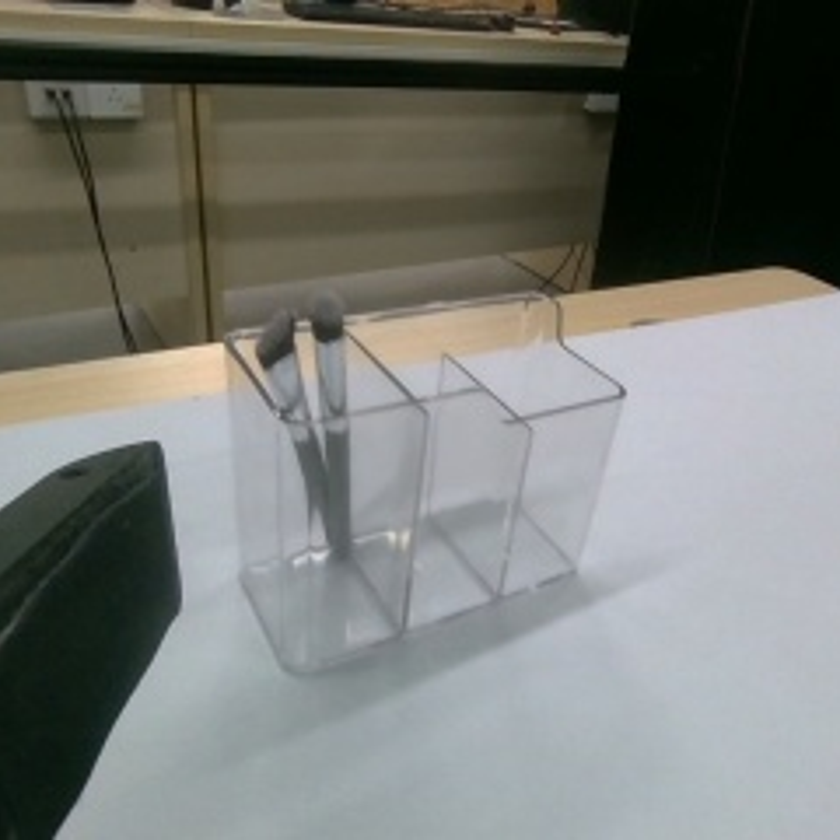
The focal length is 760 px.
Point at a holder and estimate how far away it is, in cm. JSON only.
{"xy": [453, 491], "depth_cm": 24.5}
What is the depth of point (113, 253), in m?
1.382
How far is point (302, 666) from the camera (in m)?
0.255
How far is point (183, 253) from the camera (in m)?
1.457
